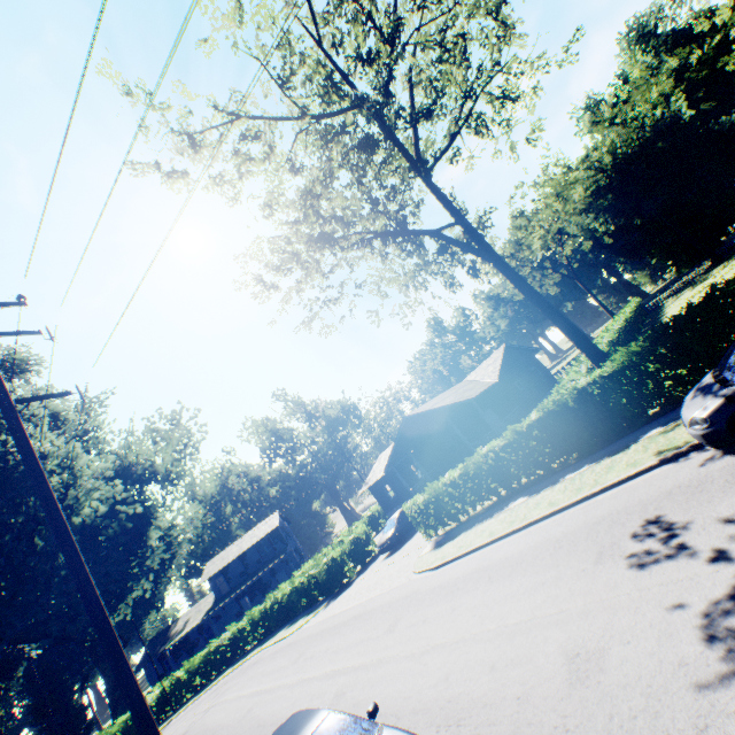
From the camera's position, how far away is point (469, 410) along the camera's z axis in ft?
102

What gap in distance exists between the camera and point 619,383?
12312 mm

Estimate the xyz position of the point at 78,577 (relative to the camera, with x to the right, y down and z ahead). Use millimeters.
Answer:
(-4424, 3210, 5629)

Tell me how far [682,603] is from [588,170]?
43937 millimetres

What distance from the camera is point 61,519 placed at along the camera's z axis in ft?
19.5

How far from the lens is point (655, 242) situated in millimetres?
45594

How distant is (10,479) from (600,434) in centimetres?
2292

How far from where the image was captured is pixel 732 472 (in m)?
6.79

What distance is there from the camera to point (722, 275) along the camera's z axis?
29.5 meters

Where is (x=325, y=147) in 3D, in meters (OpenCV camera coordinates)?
(-1.83, -9.60, 16.05)

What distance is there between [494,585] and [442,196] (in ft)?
48.9

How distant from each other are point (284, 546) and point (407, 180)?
46.1 metres

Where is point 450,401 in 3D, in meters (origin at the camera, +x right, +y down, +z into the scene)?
(6.01, 2.45, 26.53)

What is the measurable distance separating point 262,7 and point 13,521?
70.9 feet

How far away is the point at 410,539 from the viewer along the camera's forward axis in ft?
77.5

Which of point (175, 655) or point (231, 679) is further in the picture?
point (175, 655)

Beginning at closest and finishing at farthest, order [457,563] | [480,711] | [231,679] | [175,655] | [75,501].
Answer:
[480,711]
[457,563]
[75,501]
[231,679]
[175,655]

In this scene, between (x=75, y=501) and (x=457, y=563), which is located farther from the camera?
(x=75, y=501)

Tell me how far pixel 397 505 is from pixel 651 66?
63.3 metres

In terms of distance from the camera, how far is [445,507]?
17.7 meters

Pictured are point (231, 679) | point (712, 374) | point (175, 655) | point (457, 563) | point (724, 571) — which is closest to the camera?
point (724, 571)

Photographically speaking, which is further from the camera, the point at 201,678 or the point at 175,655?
the point at 175,655

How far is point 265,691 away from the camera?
51.9ft
